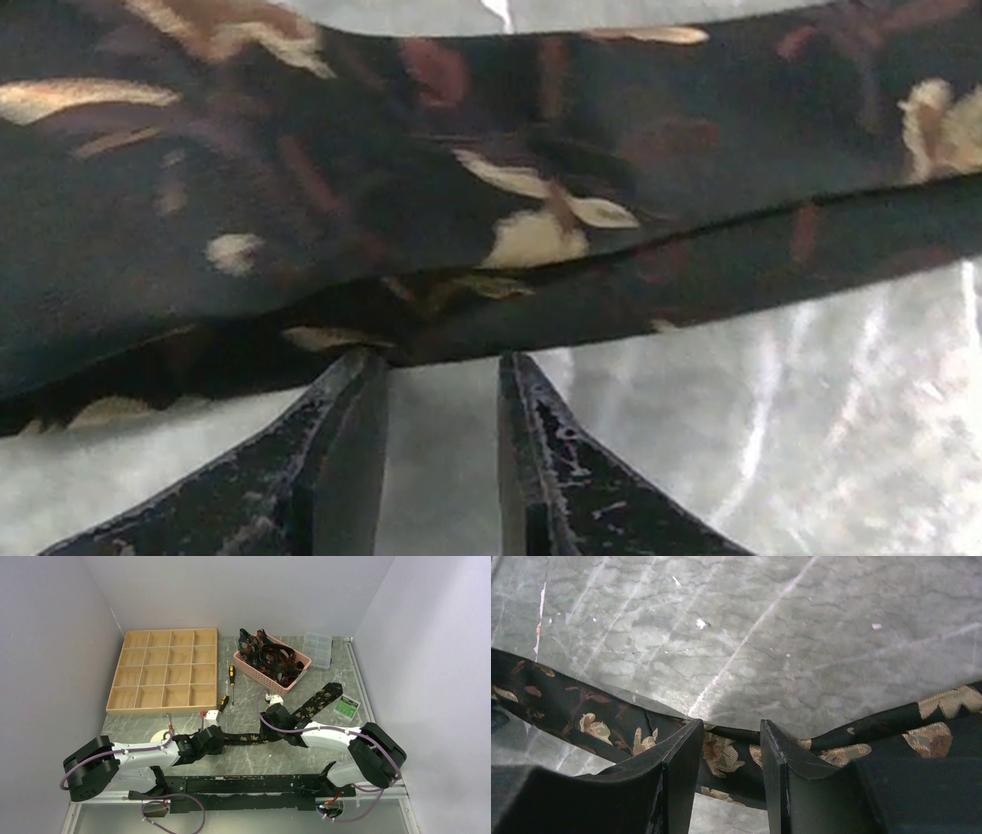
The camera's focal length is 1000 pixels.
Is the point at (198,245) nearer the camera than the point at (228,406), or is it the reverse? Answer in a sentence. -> When the point at (198,245) and the point at (228,406) are compared by distance to the camera, the closer is the point at (198,245).
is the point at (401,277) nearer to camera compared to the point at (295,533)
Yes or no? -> no
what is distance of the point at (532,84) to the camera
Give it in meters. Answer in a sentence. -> The camera is separated from the point at (532,84) by 0.145 m.
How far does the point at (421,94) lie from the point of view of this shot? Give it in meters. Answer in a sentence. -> From the lens, the point at (421,94) is about 0.142 m away.
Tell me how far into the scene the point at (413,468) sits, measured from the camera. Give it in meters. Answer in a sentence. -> Along the camera's viewing axis, the point at (413,468) is 0.158 m out.
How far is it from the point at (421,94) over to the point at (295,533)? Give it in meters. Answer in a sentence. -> A straight line from the point at (421,94) to the point at (295,533) would be 0.074 m long.
